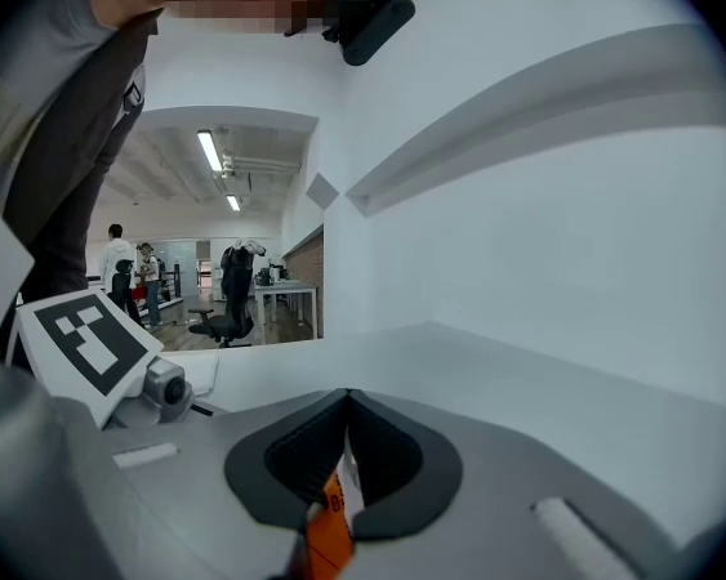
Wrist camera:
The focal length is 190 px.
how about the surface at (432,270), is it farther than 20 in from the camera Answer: Yes
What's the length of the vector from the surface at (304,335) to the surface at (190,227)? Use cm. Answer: Approx. 473.1 cm
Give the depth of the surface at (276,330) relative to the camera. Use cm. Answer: Approx. 293.8 cm
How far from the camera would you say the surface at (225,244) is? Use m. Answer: Approx. 4.558 m
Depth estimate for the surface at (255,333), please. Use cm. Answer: Approx. 267.5 cm
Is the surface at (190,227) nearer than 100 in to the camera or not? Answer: No
